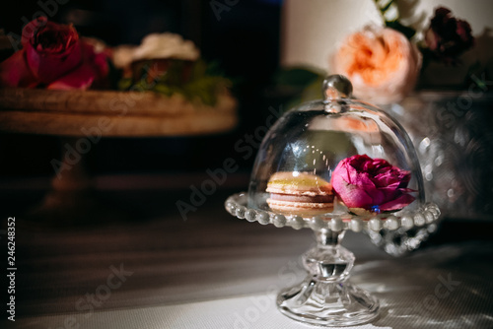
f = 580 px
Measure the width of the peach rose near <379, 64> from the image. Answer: 6.7 centimeters
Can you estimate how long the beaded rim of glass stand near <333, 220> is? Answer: 12.8 centimeters
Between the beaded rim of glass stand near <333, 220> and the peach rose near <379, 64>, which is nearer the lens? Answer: The beaded rim of glass stand
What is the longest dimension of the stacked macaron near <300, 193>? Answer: 4.4 centimeters
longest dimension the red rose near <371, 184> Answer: 5.4 centimeters
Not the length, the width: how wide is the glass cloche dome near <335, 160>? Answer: 11.3 centimeters
